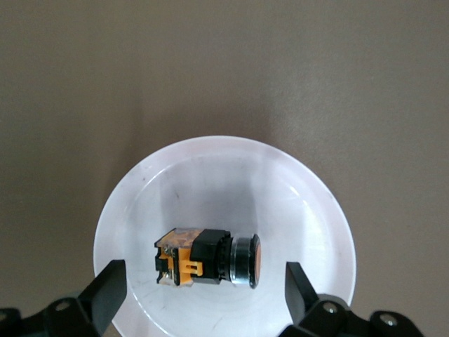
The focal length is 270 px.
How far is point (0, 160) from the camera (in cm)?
21.5
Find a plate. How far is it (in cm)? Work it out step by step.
Location: (237, 185)
Opposite edges: (95, 236), (351, 236)
Size in the image = 351 - 95 = 256 px
True size ~ 17.8 cm
Distance from the camera = focal length * true size / size in the image = 270 * 17.8 / 256 = 18.8 cm
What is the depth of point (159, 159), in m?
0.19
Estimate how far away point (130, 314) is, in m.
0.21
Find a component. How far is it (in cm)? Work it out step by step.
Location: (192, 255)
Opposite edges: (206, 282), (208, 229)
Size in the image = sqrt((208 - 206)**2 + (282 - 229)**2) = 53 px
True size ~ 3.7 cm
Distance from the camera = focal length * true size / size in the image = 270 * 3.7 / 53 = 18.8 cm
